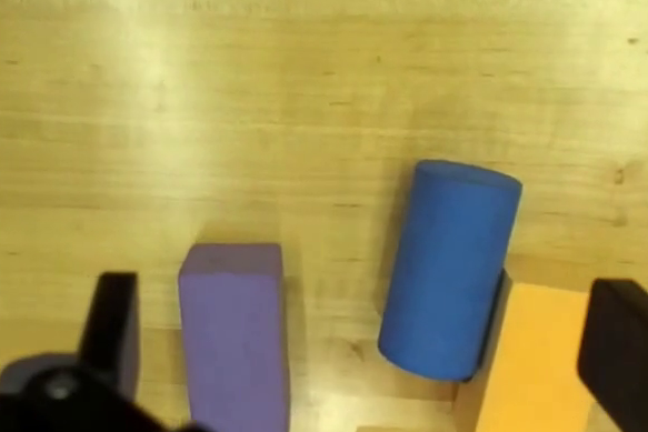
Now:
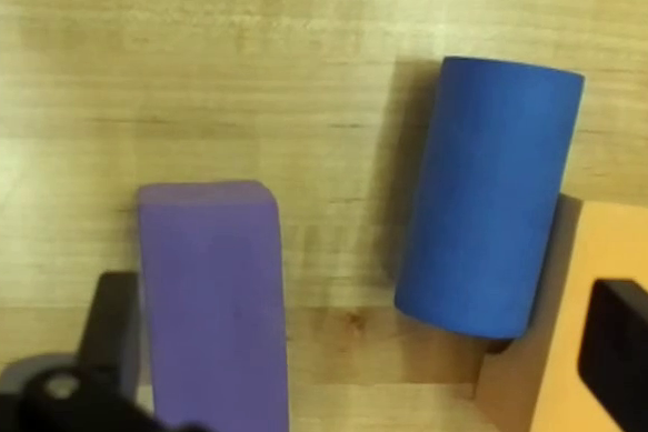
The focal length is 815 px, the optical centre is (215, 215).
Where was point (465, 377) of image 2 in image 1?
[446, 396]
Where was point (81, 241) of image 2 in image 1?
[151, 282]
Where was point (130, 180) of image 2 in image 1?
[187, 240]
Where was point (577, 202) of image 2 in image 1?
[510, 281]
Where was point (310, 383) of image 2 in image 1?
[323, 393]
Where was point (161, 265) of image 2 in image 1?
[193, 315]
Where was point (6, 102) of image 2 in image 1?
[98, 184]
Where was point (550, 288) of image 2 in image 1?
[491, 343]
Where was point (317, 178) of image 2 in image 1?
[325, 243]
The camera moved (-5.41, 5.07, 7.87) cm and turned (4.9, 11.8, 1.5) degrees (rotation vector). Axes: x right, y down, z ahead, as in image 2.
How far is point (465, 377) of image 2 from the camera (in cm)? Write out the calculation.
In image 1: (446, 396)
Lens distortion: small
Corrected for the turn = (446, 396) rotated by (-4.9, -11.8, -1.5) degrees = (281, 459)
Parallax in x = 281 − 465 = -184 px
Pixels from centre = 281 − 215 = 66 px
Depth = (focal length × move right − pixels from centre × move ahead) ÷ parallax = (815 × (-5.41) − 66 × 7.87) ÷ (-184) = (-4409.15 − 519.42) ÷ (-184) = -4928.57 ÷ (-184) = 26.8 cm
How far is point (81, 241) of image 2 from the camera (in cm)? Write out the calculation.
In image 1: (151, 282)
Lens distortion: small
Corrected for the turn = (151, 282) rotated by (-4.9, -11.8, -1.5) degrees = (-22, 361)
Parallax in y = 361 − 241 = 120 px
Pixels from centre = 361 − 215 = 146 px
Depth = (focal length × move down − pixels from centre × move ahead) ÷ parallax = (815 × 5.07 − 146 × 7.87) ÷ 120 = (4132.05 − 1149.02) ÷ 120 = 2983.03 ÷ 120 = 24.9 cm
